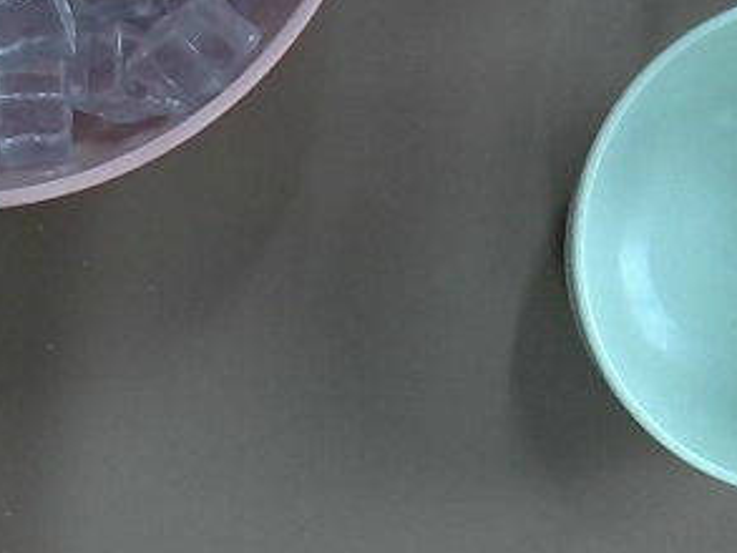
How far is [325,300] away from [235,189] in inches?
1.72

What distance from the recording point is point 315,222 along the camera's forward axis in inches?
14.12

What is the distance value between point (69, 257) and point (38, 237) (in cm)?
1.1

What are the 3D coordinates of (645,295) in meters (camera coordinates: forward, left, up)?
(0.367, -0.085, -0.006)

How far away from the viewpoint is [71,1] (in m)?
0.29

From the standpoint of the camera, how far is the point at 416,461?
1.182 feet

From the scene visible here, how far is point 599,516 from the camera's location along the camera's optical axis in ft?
1.21

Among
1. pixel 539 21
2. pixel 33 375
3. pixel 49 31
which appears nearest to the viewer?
pixel 49 31

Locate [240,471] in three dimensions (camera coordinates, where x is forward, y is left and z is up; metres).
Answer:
(0.352, 0.039, -0.060)

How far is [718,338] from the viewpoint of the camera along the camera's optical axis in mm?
369

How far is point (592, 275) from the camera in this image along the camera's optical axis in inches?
13.01

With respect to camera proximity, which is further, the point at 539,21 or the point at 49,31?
the point at 539,21

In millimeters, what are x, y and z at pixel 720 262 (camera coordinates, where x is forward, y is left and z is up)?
(370, -108, 4)

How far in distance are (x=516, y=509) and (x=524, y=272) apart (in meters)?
0.07

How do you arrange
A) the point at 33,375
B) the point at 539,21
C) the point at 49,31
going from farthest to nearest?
the point at 539,21
the point at 33,375
the point at 49,31

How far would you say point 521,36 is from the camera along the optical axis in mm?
370

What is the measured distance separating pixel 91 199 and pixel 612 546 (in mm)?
194

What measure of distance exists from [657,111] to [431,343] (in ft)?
0.31

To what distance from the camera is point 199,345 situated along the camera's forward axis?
35.2cm

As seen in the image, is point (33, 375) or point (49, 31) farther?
point (33, 375)

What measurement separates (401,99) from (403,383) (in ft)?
0.29

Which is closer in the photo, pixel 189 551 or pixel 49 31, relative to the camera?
pixel 49 31

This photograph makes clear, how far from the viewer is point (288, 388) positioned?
0.35 metres
